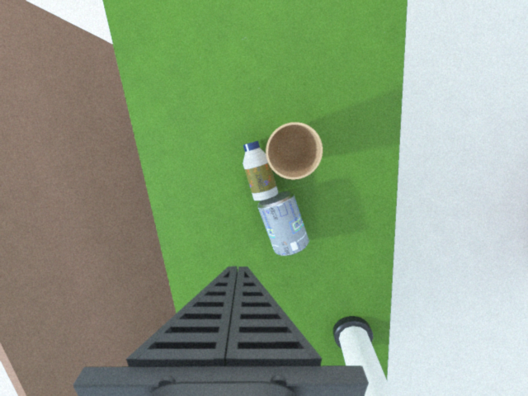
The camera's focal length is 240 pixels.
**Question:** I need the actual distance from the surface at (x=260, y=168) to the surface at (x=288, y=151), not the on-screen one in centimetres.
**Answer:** 7 cm

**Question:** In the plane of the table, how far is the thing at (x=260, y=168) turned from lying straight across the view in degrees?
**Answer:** 74 deg

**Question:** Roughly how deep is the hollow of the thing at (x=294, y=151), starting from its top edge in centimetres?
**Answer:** 10 cm

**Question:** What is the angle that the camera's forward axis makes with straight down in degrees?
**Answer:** 17 deg

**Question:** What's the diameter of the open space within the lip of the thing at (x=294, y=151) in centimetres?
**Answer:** 8 cm

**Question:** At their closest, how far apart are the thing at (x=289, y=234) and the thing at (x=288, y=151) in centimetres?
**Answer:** 5 cm

